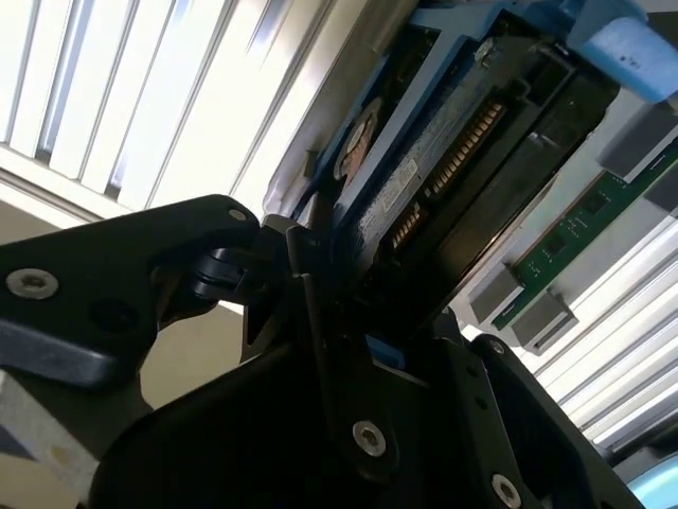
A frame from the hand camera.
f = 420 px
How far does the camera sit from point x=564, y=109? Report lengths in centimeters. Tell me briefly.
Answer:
Measured from the camera, point x=564, y=109 is 8.6 cm away.
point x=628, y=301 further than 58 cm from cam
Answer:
No
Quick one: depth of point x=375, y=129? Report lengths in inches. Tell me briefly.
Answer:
Point x=375, y=129 appears at a camera distance of 6.3 in.
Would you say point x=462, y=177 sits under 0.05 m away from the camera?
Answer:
No
